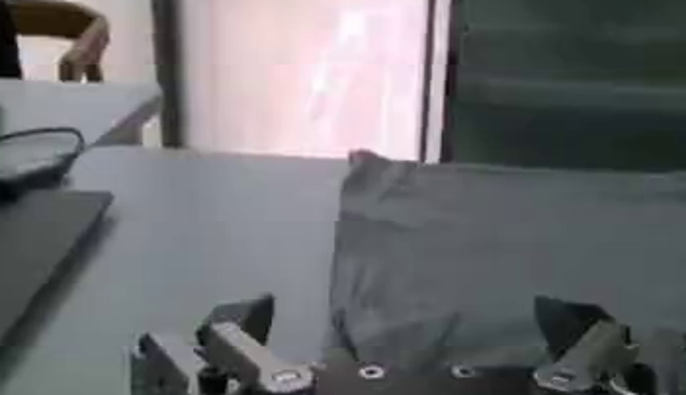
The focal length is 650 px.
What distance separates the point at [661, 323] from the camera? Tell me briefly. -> The camera sees the point at [661, 323] at a depth of 35.3 cm.
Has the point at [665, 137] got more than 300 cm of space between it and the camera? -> no
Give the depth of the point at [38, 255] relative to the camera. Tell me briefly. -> From the lens, the point at [38, 255] is about 38.8 cm away.
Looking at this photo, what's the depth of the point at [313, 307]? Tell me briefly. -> Relative to the camera, the point at [313, 307] sits at a depth of 36.5 cm.
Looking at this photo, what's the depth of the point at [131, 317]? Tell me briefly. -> Along the camera's viewing axis, the point at [131, 317] is 35.4 cm out.
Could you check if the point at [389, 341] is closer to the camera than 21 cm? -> no
